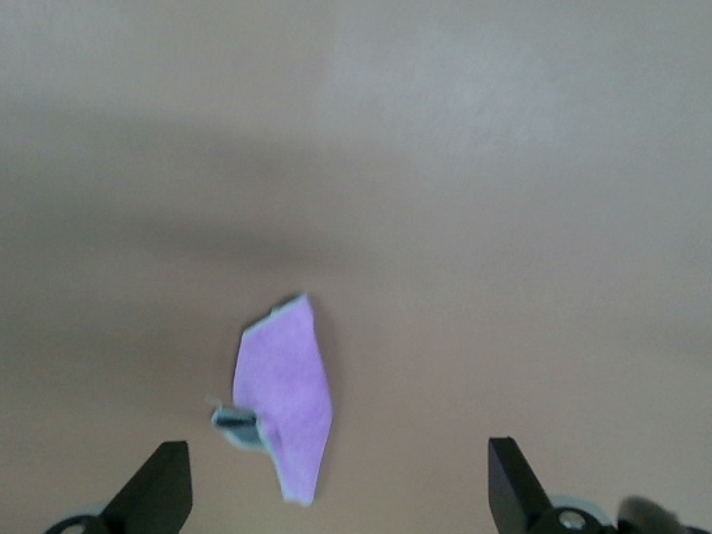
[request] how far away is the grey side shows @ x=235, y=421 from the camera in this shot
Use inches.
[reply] About 22.7 in.
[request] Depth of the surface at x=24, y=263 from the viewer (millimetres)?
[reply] About 544 mm.
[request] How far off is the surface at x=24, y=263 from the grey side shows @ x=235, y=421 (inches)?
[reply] About 11.1 in.
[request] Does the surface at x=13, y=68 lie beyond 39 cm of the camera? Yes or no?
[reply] Yes.
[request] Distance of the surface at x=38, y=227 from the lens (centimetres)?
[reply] About 53.3 cm.
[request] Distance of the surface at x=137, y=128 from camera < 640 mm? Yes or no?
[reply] Yes.
